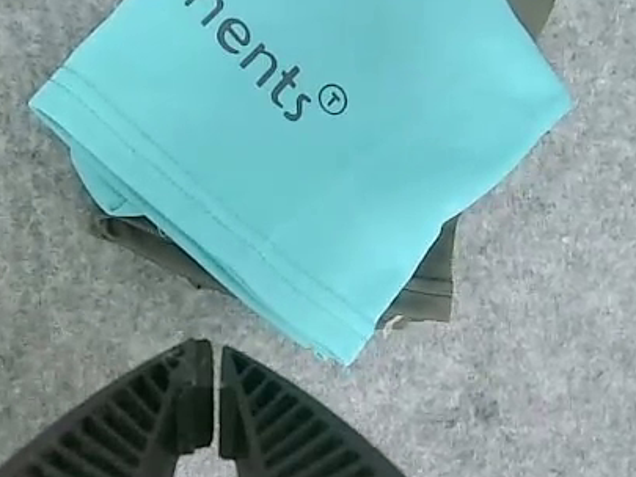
Need depth of the teal shirt at (327, 137) from the camera. (Unit: cm) Leave out the unit.
Answer: 26.3
How far apart are the teal shirt at (327, 137) and the spot at (13, 124) in real space, point to point in cm? Leave out the unit.
Answer: 11.8
Let me check the distance from the spot at (164, 256) to the spot at (219, 40). (Unit: cm) Leave out the unit.
Answer: 8.0
What's the z-distance of the spot at (544, 82) from the camera in cm? Leave out the unit.
Answer: 29.7
How far into the scene is the spot at (164, 256), counting from the camera in cm? Leave out the unit.
Answer: 25.5
Can you tell how far the spot at (13, 124) is from the camera in cm? Leave out the unit.
Answer: 26.0
camera to the spot at (71, 328) distance pls
(Unit: cm) Leave out the unit.
Answer: 27.3
